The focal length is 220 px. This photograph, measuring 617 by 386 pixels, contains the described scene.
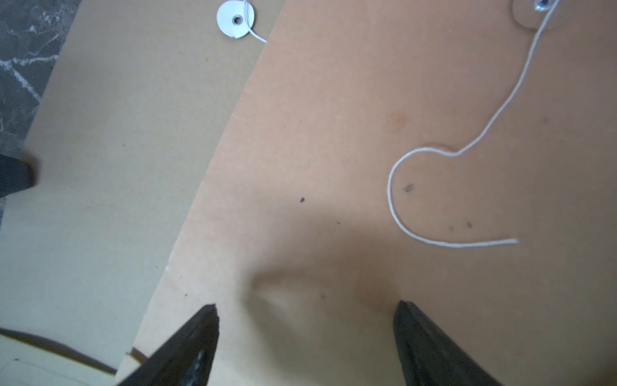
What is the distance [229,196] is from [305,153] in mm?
49

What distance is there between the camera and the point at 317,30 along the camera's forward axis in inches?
4.96

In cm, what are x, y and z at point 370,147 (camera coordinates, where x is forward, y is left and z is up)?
(11.0, -3.2, 2.1)

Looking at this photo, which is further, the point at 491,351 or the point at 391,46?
the point at 391,46

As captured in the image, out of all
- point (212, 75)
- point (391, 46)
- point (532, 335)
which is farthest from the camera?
point (212, 75)

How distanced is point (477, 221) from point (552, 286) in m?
0.034

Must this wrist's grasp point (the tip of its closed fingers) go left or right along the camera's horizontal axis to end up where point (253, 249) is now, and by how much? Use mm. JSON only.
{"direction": "left", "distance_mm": 30}

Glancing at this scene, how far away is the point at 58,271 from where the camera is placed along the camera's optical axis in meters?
0.153

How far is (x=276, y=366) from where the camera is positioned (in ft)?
0.347

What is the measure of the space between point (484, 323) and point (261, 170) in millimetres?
121

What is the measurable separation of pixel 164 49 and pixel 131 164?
8.3cm

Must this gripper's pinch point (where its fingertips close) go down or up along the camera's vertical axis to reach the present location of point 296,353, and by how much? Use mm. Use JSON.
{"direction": "down", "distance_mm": 22}

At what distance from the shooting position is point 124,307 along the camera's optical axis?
0.443ft

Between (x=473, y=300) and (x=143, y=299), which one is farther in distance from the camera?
(x=143, y=299)

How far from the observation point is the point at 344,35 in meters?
0.122

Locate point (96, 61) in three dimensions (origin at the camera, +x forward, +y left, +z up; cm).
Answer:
(17.3, 17.0, 9.8)

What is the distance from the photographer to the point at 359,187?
10.9 centimetres

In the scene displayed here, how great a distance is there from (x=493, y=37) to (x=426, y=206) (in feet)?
0.272

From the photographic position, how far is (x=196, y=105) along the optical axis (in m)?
0.144

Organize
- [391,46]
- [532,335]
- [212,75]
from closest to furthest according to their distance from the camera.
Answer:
[532,335], [391,46], [212,75]

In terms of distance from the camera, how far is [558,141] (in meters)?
0.092

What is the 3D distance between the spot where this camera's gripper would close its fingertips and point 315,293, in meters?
0.012

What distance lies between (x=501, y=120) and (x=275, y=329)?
141mm

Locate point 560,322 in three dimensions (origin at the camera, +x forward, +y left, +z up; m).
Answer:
(0.084, -0.099, -0.047)

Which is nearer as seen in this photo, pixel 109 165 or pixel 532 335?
pixel 532 335

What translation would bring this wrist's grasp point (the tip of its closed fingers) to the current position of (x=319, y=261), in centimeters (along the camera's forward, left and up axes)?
(1.3, -0.6, 1.8)

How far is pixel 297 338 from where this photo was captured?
0.105 meters
